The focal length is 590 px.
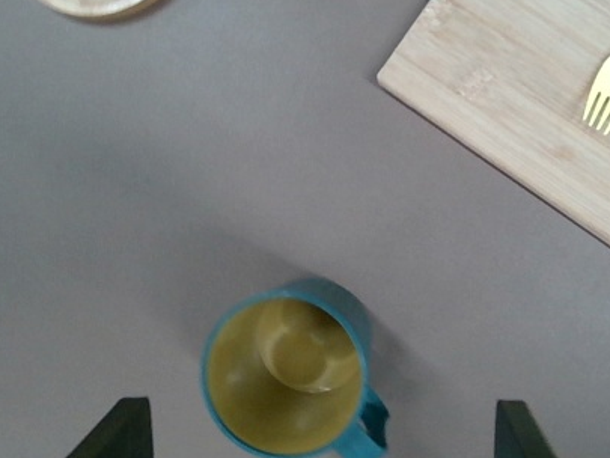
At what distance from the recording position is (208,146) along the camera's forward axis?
393 millimetres

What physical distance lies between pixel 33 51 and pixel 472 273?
0.332 meters

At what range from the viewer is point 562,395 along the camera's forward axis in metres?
0.352

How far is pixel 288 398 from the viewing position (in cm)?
36.1

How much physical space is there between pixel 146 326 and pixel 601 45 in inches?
13.36

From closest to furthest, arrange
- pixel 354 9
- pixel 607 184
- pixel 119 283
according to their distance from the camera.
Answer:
pixel 607 184
pixel 354 9
pixel 119 283

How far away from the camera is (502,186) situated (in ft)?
1.177

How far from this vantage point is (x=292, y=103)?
1.256 feet

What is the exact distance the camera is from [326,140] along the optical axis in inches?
14.92

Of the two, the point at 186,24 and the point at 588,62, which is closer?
the point at 588,62

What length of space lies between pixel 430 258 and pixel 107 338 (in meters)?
0.221

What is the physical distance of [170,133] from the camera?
0.398m

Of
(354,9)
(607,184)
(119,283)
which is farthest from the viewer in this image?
(119,283)

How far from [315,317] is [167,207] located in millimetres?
123

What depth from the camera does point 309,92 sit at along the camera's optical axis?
38.1cm

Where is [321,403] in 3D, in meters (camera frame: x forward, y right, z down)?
(0.356, 0.011, 0.105)

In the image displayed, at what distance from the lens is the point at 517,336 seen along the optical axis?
0.357 metres

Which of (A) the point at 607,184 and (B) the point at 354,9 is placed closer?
(A) the point at 607,184

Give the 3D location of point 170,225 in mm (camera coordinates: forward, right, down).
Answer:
(398, -88, -3)

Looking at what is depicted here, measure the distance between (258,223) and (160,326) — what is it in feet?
0.311

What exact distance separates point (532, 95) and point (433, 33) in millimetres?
72

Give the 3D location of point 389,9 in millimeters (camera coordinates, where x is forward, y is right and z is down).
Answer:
(371, 55, -142)

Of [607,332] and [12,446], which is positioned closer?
[607,332]
